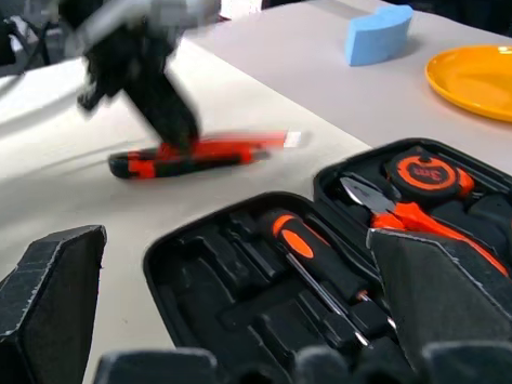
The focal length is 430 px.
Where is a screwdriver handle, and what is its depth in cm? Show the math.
Position in the image: (283, 226)
Opposite edges: (303, 265), (324, 241)
Apparent size = √((324 − 303)² + (265 − 241)²) = 32 px
Physical size ≈ 2.3 cm
Distance = focal length × physical size / apparent size = 430 × 2.3 / 32 = 30.9 cm
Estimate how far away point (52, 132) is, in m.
0.489
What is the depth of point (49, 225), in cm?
36.7
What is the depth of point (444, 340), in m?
0.073
